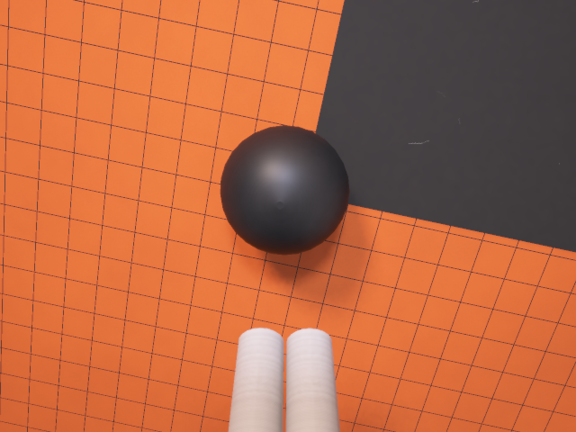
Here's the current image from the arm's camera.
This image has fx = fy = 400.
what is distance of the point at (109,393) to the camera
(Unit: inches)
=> 9.7
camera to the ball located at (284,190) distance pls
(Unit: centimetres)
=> 15.1
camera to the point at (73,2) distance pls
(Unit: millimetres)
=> 191
